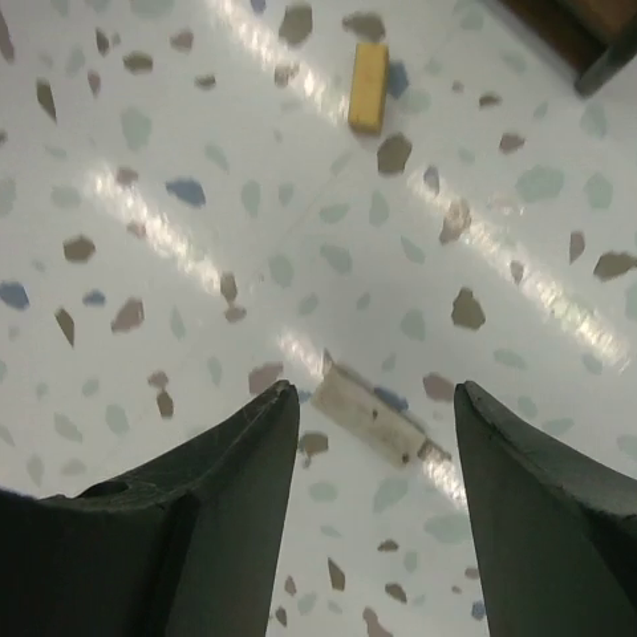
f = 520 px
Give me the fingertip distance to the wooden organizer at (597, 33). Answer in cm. 15.4 cm
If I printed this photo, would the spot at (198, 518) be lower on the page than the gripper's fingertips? yes
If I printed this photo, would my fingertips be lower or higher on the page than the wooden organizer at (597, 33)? lower
